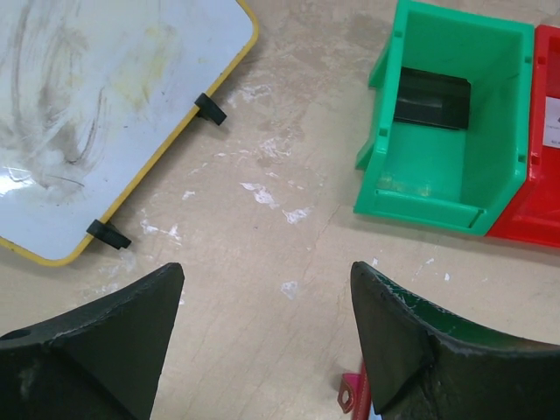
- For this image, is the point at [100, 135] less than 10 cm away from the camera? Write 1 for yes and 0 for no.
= 0
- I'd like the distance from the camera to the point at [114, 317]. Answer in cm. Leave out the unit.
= 8.6
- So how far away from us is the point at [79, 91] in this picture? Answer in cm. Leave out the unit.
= 27.1
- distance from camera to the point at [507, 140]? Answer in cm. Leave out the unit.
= 27.8
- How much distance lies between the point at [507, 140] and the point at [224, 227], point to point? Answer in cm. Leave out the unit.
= 25.7
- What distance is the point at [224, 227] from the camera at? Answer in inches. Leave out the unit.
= 12.9
